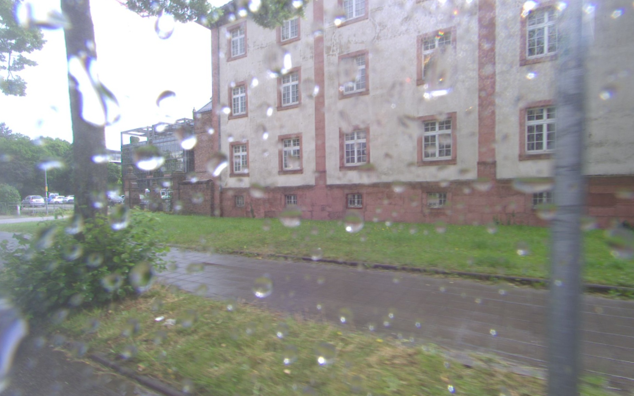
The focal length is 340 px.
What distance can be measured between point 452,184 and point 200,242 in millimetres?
9914

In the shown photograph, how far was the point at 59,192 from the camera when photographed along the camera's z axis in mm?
73748

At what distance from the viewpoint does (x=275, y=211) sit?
18621 millimetres

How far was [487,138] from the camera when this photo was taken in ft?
42.8

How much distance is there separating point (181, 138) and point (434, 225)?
69.1 m

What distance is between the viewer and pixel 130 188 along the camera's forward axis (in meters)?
26.2

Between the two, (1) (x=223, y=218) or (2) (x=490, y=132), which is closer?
(2) (x=490, y=132)

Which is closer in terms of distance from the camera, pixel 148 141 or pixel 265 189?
pixel 265 189

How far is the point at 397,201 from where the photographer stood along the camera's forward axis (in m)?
15.0

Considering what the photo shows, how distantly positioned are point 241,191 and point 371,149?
8341mm

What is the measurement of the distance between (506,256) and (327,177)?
11.3 m

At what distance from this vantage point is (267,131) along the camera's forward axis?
62.1 feet

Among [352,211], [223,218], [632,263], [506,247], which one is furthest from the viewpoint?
[223,218]

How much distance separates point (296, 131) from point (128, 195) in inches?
640

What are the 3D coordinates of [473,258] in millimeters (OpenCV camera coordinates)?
(2793, 1041, 6032)

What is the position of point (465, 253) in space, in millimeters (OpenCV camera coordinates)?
(2913, 1048, 6660)

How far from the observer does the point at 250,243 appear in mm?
8538

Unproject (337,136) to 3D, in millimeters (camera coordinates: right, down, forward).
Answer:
(997, -2894, 16546)

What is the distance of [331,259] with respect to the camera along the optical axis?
653cm

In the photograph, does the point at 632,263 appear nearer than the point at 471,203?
Yes

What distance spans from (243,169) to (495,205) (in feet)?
44.2

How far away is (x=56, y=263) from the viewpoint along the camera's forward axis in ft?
14.0

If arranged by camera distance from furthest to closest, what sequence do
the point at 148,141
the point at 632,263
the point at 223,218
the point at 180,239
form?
the point at 148,141, the point at 223,218, the point at 180,239, the point at 632,263
